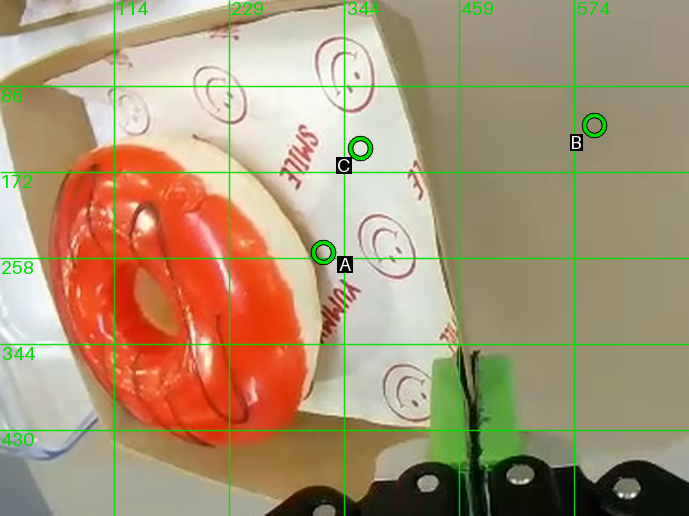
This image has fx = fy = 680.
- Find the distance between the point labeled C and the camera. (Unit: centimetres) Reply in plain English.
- The picture puts the point labeled C at a depth of 17.3cm.
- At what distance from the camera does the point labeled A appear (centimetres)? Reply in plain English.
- The estimated depth of the point labeled A from the camera is 19.1cm.
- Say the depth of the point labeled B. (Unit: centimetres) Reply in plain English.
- The point labeled B sits 38.3cm from the camera.
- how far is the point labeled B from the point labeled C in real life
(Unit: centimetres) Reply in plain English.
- The point labeled C and the point labeled B sit about 26.2cm from each other.
